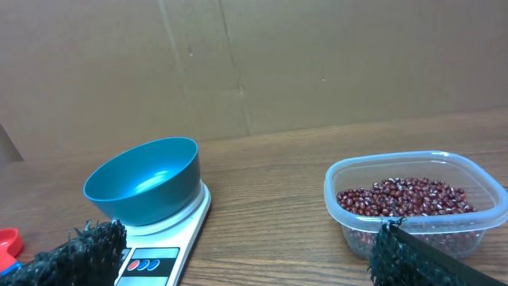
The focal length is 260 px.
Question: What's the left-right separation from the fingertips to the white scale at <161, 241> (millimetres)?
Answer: Estimate: 121 millimeters to the left.

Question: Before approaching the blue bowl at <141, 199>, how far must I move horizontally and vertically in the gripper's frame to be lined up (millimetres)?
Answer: Shift 136 millimeters to the left and 122 millimeters down.

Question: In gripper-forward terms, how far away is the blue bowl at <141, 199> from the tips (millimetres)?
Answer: Roughly 184 millimeters.

